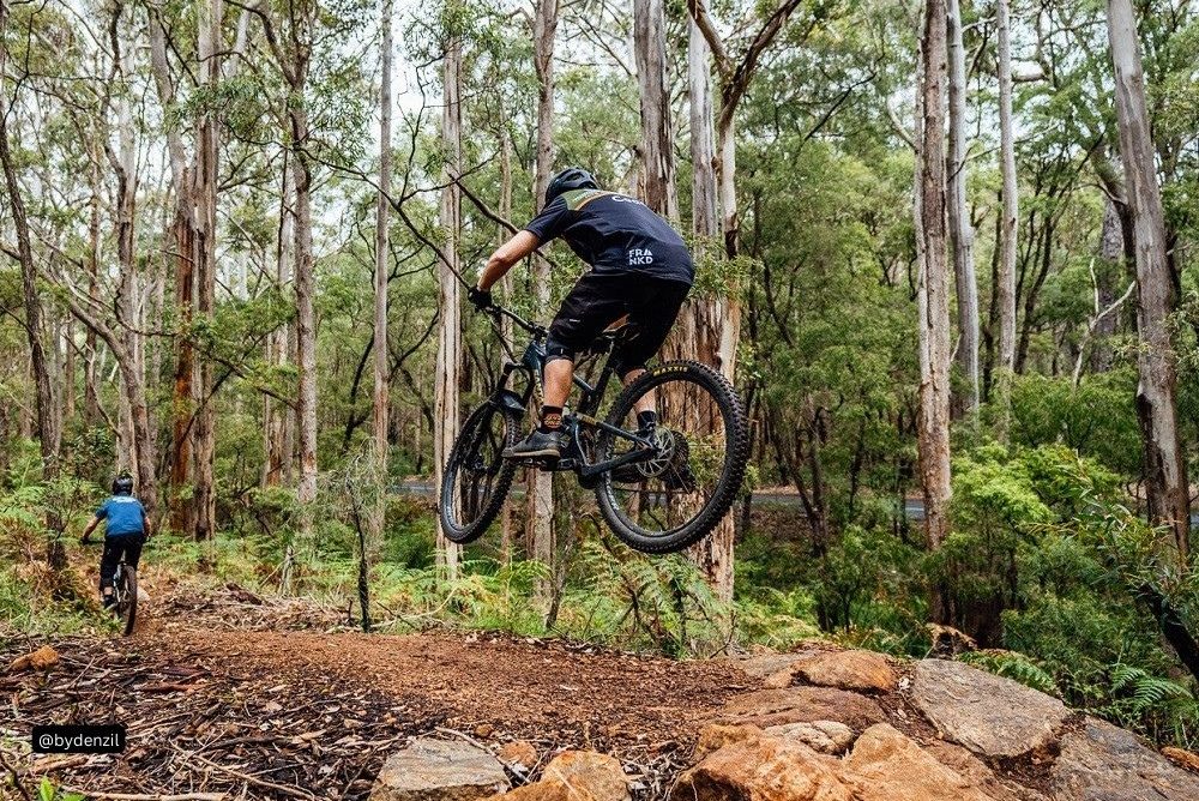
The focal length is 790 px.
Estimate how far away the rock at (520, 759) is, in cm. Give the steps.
Edges: (498, 756), (538, 756)
True span: about 17.6 cm
Span in pixels = 538 - 498 = 40 px
Depth = focal length * true span / span in pixels = 790 * 17.6 / 40 = 347.6 cm
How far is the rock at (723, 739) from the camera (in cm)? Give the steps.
Edges: (694, 758), (761, 729)
True span: about 31.1 cm
Span in pixels = sqrt((761 - 694)^2 + (758 - 729)^2) = 73 px
Depth = focal length * true span / span in pixels = 790 * 31.1 / 73 = 336.6 cm
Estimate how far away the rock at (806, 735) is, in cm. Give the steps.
Edges: (766, 727), (852, 742)
True span: about 37.7 cm
Span in pixels = sqrt((852 - 766)^2 + (742 - 727)^2) = 87 px
Depth = focal length * true span / span in pixels = 790 * 37.7 / 87 = 342.3 cm
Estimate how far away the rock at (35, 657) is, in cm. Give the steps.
Edges: (9, 669), (58, 653)
True span: about 29.7 cm
Span in pixels = sqrt((58 - 9)^2 + (669 - 653)^2) = 52 px
Depth = focal length * true span / span in pixels = 790 * 29.7 / 52 = 451.2 cm
